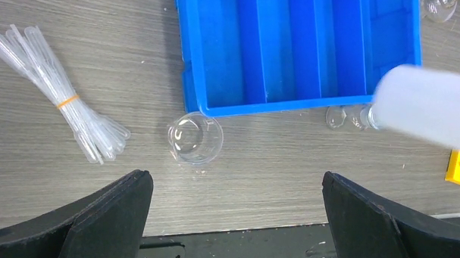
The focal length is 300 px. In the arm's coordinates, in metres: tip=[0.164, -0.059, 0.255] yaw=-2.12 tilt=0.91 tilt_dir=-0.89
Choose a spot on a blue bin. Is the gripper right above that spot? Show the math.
Blue bin: pixel (283, 32)
Where the gripper would land: (161, 146)
Gap right in the picture ≈ 0.176 m
Gap up in the picture ≈ 0.163 m
Picture right, in the arm's axes = (cos(yaw), sin(yaw)) = (cos(-2.12), sin(-2.12)) = (-0.522, -0.853)
Picture up, in the arm's axes = (-sin(yaw), cos(yaw)) = (0.853, -0.522)
Move = gap right · picture right + gap up · picture up = 0.176 · (-0.522, -0.853) + 0.163 · (0.853, -0.522) = (0.047, -0.235) m
Target = tip + move = (0.164, -0.059) + (0.047, -0.235) = (0.211, -0.294) m
Distance to move = √(0.047² + (-0.235)²) = 0.240 m
Lined up (within 0.02 m)? 0.240 ≥ 0.02, so no
